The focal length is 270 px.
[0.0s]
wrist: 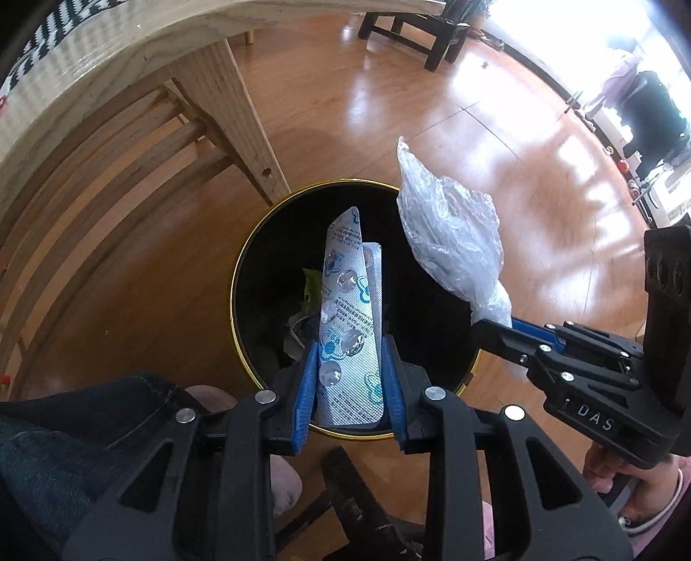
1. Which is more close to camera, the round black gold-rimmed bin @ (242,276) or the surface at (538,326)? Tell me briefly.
The surface at (538,326) is nearer the lens.
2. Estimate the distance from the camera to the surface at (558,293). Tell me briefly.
0.613 m.
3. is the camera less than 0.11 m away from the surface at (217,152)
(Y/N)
N
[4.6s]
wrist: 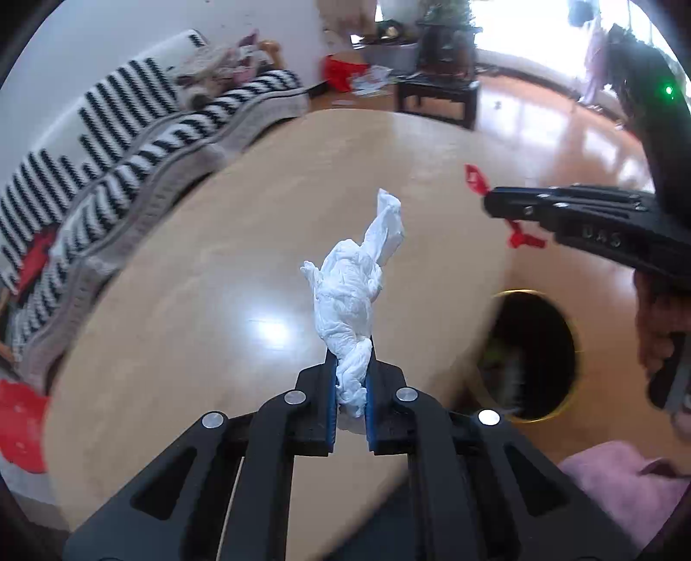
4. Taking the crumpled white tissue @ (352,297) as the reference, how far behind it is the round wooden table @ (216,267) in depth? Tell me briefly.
Around 0.207 m deeper.
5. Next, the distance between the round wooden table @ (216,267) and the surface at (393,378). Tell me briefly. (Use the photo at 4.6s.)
It's about 0.298 m.
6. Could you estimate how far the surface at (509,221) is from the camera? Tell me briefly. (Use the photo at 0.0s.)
The depth is 0.650 m.
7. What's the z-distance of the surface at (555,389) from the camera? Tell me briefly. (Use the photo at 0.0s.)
Estimated at 0.092 m.
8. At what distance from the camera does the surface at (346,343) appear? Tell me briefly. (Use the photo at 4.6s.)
Around 0.108 m.
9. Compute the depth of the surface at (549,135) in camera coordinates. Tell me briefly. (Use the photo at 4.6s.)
The depth is 1.128 m.
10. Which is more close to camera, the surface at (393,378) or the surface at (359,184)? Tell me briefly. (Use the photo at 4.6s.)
The nearer one is the surface at (393,378).
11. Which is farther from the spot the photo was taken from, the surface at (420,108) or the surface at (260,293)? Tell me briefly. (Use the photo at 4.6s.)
The surface at (420,108).
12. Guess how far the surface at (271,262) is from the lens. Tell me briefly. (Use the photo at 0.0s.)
About 0.293 m from the camera.
